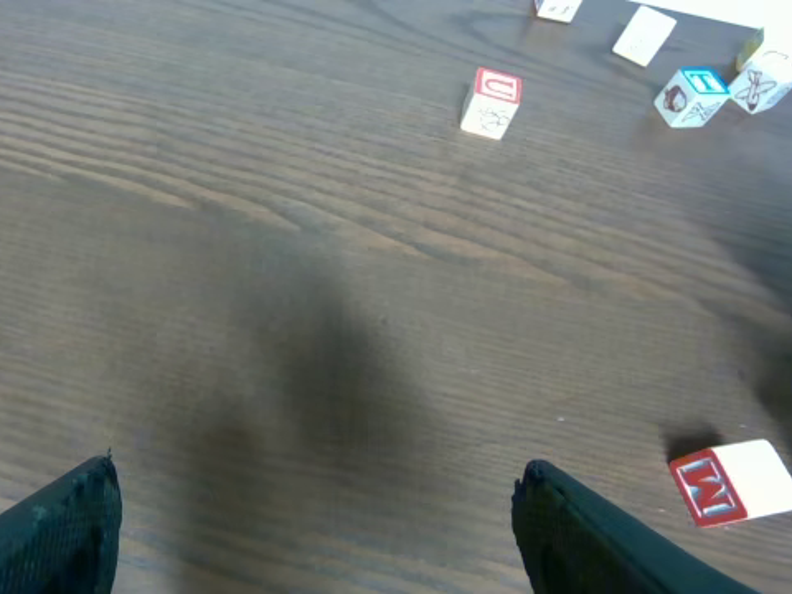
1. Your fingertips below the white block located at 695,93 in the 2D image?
yes
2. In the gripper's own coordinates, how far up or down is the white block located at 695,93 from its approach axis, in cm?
up by 3.6
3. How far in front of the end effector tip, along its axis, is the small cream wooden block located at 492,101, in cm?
29.5
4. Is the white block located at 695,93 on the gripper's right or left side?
right
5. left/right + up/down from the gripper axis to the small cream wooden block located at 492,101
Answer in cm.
right by 11.2, up by 3.4
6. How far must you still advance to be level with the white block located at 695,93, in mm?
334
